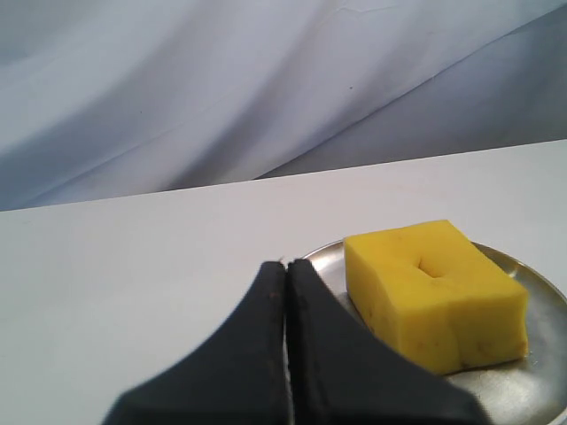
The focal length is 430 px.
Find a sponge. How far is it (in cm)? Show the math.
Pixel: (434, 293)
Edge pixels: (359, 312), (520, 283)
Size in the image = sqrt((520 - 359)**2 + (312 - 283)**2) = 164 px
Real size ~ 9.6 cm
Depth = focal length * real size / size in the image = 430 * 9.6 / 164 = 25.2 cm
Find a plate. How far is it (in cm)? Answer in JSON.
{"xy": [536, 399], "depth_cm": 22.2}
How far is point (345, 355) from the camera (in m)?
0.070
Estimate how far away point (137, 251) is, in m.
0.455
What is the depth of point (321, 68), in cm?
66.7
